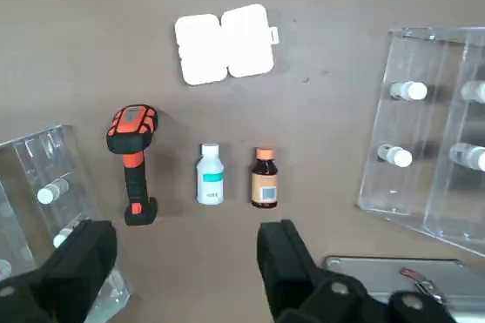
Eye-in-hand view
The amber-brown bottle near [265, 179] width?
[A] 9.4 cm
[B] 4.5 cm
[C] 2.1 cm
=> B
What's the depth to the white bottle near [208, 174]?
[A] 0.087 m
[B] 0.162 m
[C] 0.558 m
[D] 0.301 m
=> C
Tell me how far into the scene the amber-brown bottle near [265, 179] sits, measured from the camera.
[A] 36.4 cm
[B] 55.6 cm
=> B
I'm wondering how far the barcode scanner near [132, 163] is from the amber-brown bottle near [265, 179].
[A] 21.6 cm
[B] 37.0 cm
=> A
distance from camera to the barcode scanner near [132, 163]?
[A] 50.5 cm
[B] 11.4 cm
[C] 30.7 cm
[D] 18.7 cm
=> A
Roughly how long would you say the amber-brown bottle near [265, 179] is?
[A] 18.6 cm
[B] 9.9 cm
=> B
